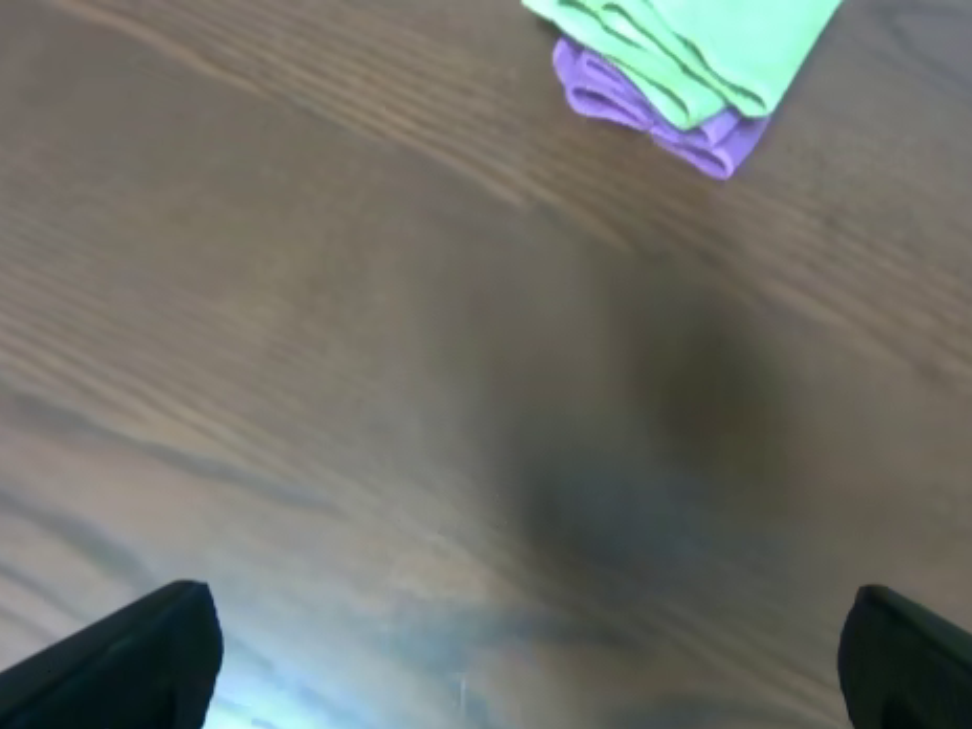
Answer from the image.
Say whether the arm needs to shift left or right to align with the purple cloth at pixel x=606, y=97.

Confirmed: right.

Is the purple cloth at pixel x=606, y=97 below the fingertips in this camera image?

No.

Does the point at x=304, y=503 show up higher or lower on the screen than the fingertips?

In the picture, the point at x=304, y=503 appears higher than the fingertips.

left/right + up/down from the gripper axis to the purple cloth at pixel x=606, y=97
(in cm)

Shift 4.4 cm to the right and 4.7 cm up.

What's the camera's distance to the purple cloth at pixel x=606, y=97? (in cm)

I'd estimate 36.9 cm.

